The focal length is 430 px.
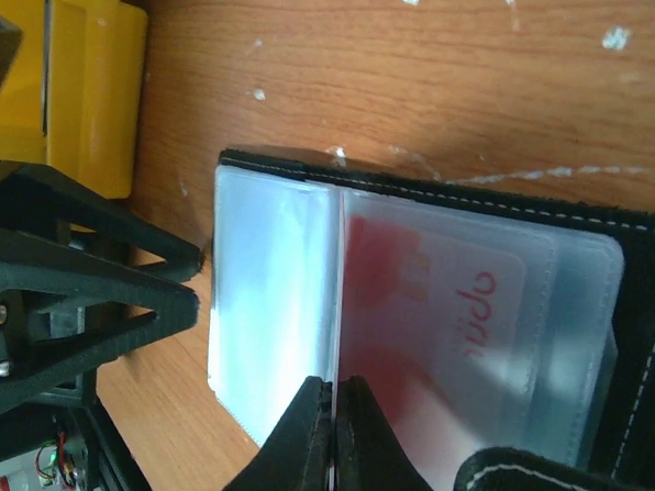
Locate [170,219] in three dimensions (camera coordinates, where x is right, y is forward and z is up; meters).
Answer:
(-0.081, 0.223, 0.014)

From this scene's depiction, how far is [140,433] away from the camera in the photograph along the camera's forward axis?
0.288 meters

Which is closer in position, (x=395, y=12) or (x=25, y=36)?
(x=395, y=12)

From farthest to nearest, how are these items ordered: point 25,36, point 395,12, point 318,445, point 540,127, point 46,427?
point 46,427
point 25,36
point 395,12
point 540,127
point 318,445

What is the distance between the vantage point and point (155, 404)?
0.264 meters

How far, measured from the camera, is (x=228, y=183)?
0.519 ft

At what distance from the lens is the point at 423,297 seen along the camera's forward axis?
10.2 centimetres

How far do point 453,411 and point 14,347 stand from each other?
0.474 ft

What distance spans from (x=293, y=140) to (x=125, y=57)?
0.400ft

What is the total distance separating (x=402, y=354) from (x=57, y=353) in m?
0.126

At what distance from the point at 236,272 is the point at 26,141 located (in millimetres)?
231

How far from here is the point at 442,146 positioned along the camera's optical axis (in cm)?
10.7

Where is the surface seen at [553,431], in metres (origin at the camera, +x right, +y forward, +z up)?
(0.044, 0.083, -0.036)

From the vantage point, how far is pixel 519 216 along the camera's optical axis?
8.9 centimetres

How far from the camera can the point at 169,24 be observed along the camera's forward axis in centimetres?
20.6

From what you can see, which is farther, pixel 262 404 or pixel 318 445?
pixel 262 404

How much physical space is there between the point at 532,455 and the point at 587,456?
22mm

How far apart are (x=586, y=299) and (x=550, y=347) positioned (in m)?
0.012

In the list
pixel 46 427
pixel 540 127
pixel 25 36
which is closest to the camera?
pixel 540 127

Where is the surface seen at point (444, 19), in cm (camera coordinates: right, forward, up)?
(2.8, 10.4, 5.5)

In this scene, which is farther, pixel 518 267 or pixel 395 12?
pixel 395 12

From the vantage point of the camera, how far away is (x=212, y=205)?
19.2 cm

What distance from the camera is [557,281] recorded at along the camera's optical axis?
0.262ft
